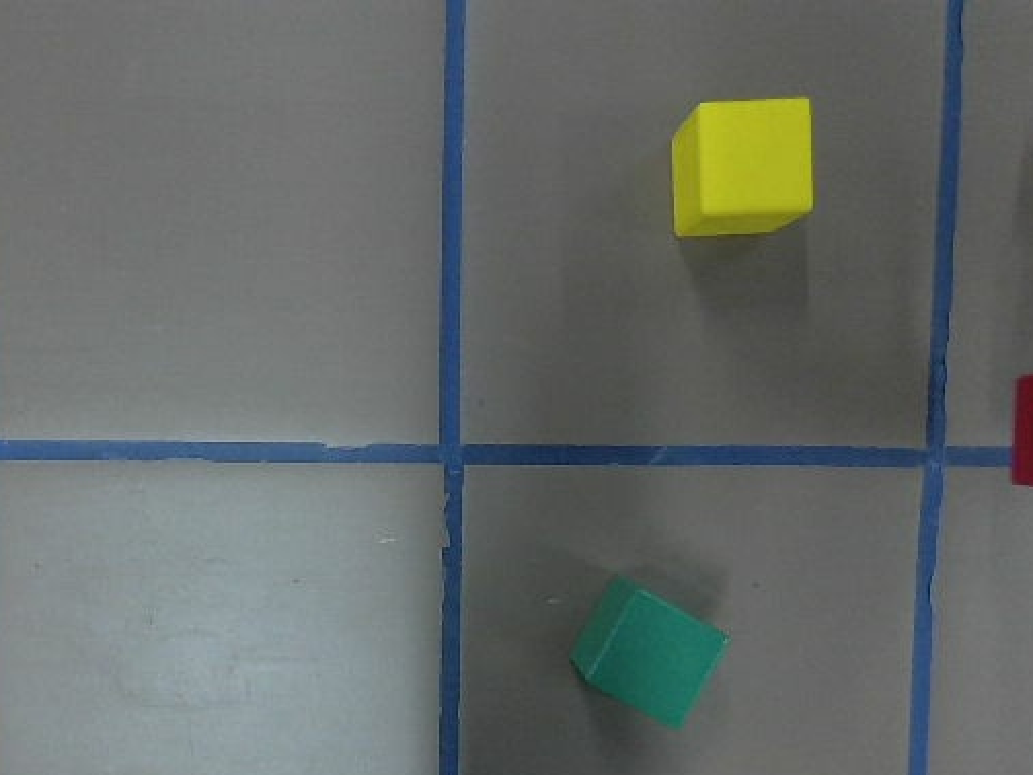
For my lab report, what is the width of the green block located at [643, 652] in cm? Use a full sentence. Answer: The width of the green block located at [643, 652] is 6.1 cm.
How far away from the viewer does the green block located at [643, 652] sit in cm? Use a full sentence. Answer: The distance between the lens and the green block located at [643, 652] is 43.0 cm.
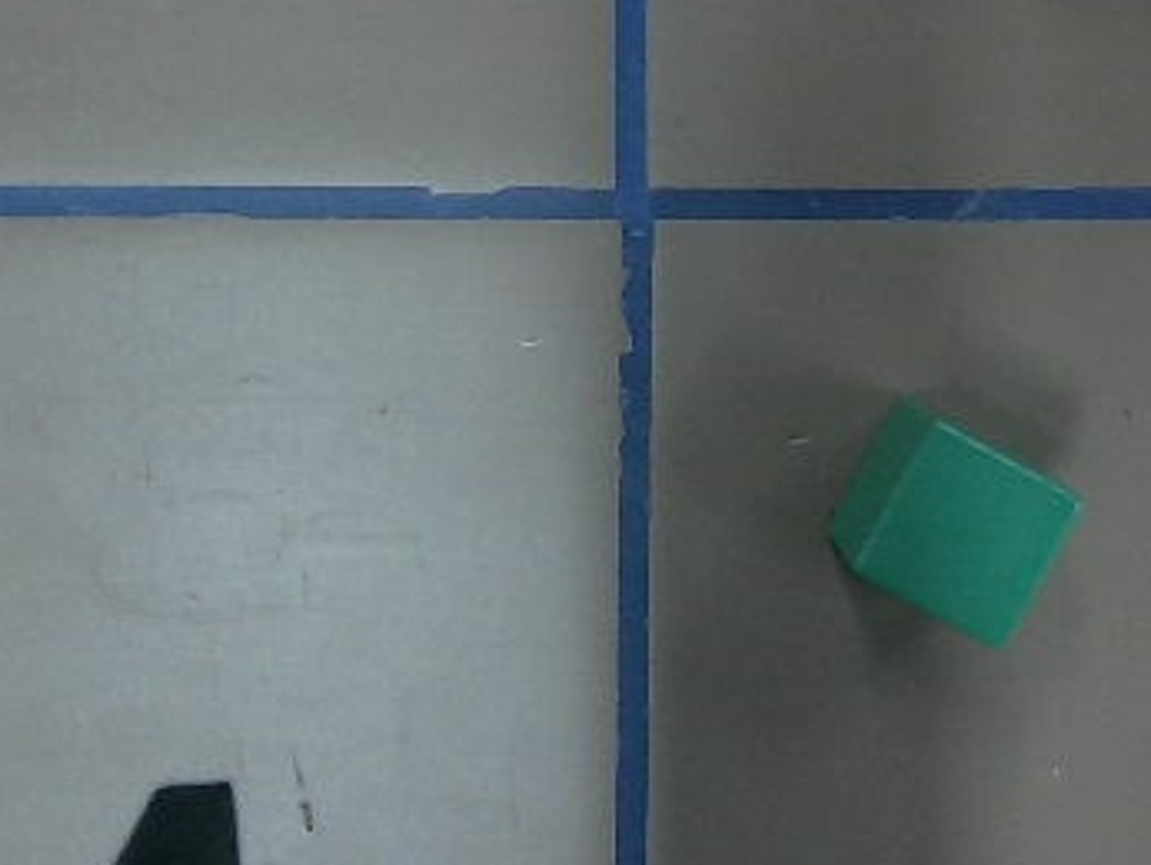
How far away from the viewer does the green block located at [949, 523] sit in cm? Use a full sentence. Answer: The distance between the lens and the green block located at [949, 523] is 42.9 cm.
